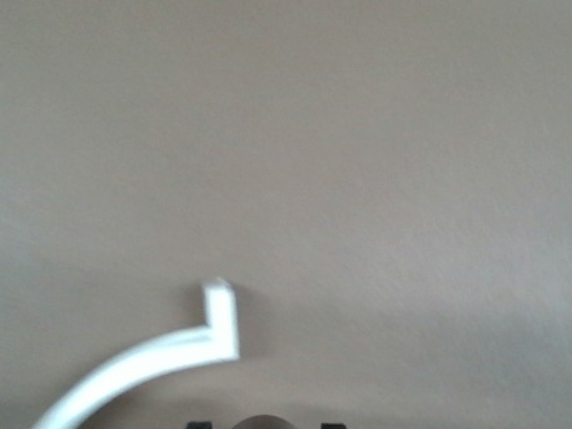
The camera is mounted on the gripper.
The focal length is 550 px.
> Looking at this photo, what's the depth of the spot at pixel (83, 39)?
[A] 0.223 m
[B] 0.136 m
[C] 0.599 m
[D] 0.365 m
A
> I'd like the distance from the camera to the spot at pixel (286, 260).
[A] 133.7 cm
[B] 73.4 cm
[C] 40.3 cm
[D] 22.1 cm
D
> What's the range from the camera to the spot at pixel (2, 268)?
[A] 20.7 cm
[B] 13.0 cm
A
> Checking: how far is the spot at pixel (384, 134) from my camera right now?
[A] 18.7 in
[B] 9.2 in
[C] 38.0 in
B
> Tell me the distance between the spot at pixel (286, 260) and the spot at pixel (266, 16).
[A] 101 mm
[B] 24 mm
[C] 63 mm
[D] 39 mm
A
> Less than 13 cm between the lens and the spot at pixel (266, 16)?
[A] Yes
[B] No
B
